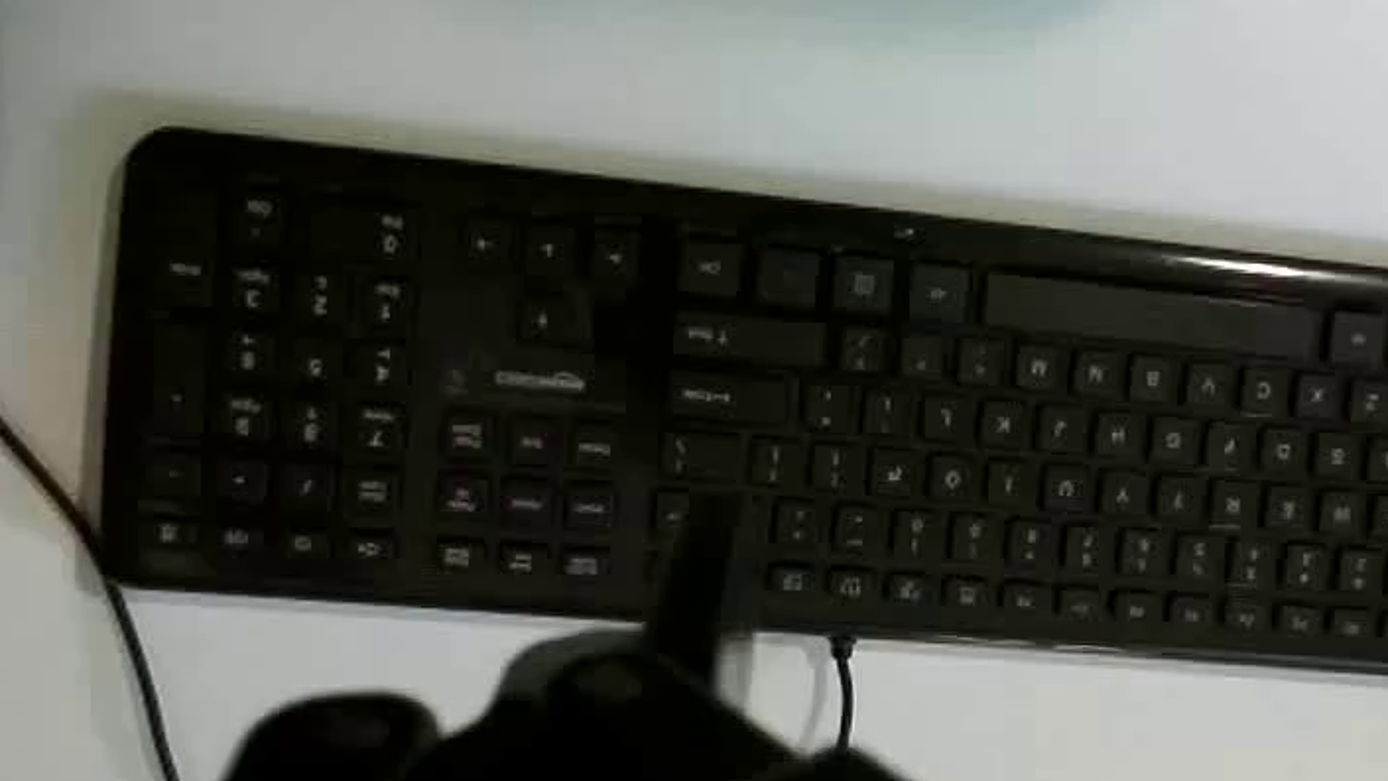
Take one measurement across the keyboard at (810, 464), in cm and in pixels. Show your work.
True span ≈ 13.7 cm
Endpoints: (792, 631), (839, 205)
Apparent span = √((839 - 792)² + (631 - 205)²) = 429 px
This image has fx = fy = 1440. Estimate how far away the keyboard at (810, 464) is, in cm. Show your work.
Distance = focal length × true span / apparent span = 1440 × 13.7 / 429 = 46.0 cm
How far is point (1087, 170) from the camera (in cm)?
46.8
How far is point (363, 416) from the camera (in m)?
0.432
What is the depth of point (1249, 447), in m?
0.475
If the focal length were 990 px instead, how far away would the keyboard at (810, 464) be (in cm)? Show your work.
Distance = focal length × true span / apparent span = 990 × 13.7 / 429 = 31.6 cm
